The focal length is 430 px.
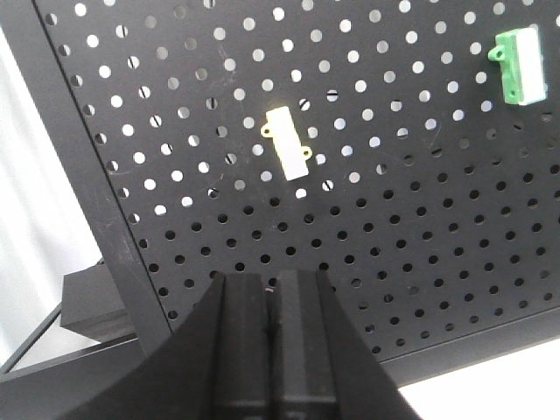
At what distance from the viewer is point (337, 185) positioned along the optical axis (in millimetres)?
237

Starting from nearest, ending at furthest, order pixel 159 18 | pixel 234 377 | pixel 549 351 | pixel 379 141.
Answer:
pixel 234 377
pixel 159 18
pixel 379 141
pixel 549 351

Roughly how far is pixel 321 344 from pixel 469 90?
0.193 metres

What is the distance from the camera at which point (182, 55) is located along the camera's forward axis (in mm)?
218

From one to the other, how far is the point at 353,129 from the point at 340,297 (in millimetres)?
98

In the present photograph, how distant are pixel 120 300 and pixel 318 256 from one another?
14.2 centimetres

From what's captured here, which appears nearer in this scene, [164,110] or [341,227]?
[164,110]

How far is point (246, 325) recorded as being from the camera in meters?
0.090

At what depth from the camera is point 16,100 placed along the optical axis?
0.885 meters

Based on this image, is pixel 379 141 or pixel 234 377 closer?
pixel 234 377

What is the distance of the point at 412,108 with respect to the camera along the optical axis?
0.230m

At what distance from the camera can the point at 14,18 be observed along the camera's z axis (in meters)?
0.209

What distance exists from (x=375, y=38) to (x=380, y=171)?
0.229 ft

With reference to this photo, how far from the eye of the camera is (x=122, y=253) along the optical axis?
238 millimetres

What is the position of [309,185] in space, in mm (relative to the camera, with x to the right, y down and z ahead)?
(21, -3, 237)

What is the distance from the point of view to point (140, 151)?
0.744 feet

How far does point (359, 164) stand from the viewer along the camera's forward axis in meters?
0.235

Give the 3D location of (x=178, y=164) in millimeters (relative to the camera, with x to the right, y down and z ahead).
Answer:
(-49, -14, 230)

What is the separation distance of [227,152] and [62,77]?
0.090 metres

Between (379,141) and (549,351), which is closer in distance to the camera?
(379,141)

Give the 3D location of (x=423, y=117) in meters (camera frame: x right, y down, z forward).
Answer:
(0.081, -0.039, 0.231)

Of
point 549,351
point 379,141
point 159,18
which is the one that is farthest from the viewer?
point 549,351

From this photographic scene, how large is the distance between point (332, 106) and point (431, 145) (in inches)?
2.30
